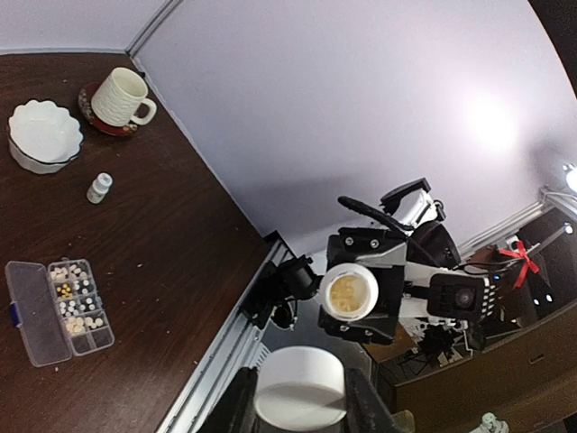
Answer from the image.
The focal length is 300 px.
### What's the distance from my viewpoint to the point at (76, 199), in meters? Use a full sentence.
Relative to the camera, the point at (76, 199) sits at a depth of 0.40 m.

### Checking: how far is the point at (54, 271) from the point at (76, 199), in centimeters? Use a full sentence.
The direct distance between the point at (54, 271) and the point at (76, 199) works out to 14 cm.

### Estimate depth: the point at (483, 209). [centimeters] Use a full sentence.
The point at (483, 209) lies at roughly 70 cm from the camera.

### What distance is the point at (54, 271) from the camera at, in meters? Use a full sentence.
The point at (54, 271) is at a depth of 0.32 m.

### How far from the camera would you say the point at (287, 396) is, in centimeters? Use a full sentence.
The point at (287, 396) lies at roughly 7 cm from the camera.

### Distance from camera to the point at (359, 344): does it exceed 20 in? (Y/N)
Y

